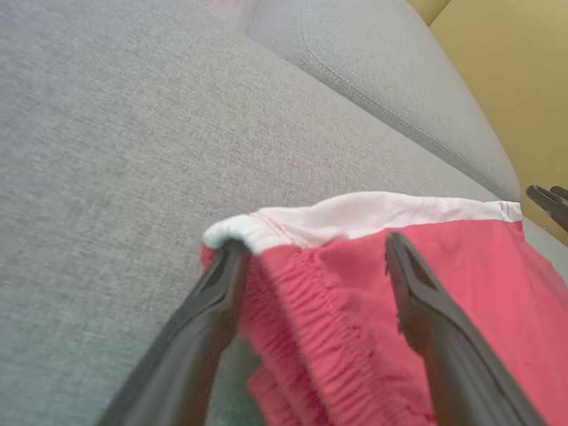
What's the range from the camera to pixel 92,221? Answer in inches. Tell me briefly.
Somewhere near 4.8 inches.

Give the depth of pixel 114,181 relative to the camera. Answer in inches. Tell me briefly.
5.3 inches, roughly.

Pixel 504,208 closer than 18 inches to the lens? (yes/no)
yes

Which is nearest the camera out of pixel 322,115 and pixel 476,69? Answer in a sentence.
It's pixel 322,115.

Give the 3D distance separating pixel 322,115 and pixel 532,111. Answer in inches. Tell me briefly.
Just about 30.1 inches.

Distance to pixel 532,111 exceeds distance to pixel 454,217 by how much? Answer in inches. Tell me briefly.
About 20.9 inches.

